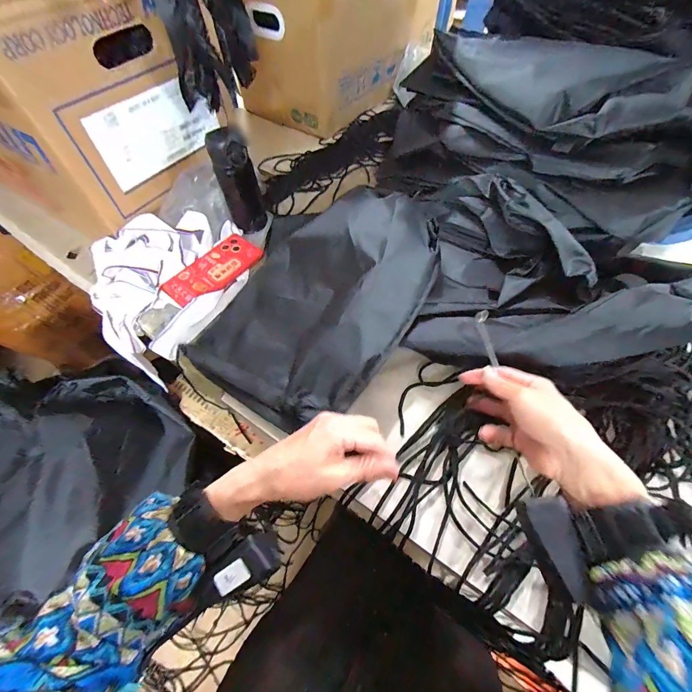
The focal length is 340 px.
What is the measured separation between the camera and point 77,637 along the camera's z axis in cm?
24.2

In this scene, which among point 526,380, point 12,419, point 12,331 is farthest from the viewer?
point 12,331

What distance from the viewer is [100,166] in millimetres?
474

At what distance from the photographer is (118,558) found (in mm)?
255

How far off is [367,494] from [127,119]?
1.945 feet

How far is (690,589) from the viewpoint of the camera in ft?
0.670

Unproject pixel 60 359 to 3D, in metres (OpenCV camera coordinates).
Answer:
(-0.918, 0.045, 1.085)

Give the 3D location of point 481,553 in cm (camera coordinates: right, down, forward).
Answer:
(13.2, 20.1, 32.8)

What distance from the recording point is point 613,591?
0.761 feet

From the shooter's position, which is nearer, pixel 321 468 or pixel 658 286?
pixel 321 468

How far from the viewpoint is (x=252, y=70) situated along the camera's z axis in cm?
63.6

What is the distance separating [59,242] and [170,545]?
58.6cm

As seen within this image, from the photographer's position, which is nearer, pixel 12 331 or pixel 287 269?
pixel 287 269

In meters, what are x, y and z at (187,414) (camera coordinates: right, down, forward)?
(-0.333, 0.143, 0.707)

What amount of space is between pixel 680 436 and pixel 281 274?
1.720 ft

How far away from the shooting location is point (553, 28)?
1.965ft

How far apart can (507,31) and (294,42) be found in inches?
16.39

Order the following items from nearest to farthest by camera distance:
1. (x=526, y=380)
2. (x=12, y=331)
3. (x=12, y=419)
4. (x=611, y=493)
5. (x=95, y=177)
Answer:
(x=611, y=493) → (x=526, y=380) → (x=95, y=177) → (x=12, y=419) → (x=12, y=331)

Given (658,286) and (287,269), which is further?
(287,269)

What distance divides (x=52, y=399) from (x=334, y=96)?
2.746ft

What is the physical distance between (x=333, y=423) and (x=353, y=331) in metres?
0.141

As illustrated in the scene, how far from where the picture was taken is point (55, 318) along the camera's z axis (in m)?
0.978

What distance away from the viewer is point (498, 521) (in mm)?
347
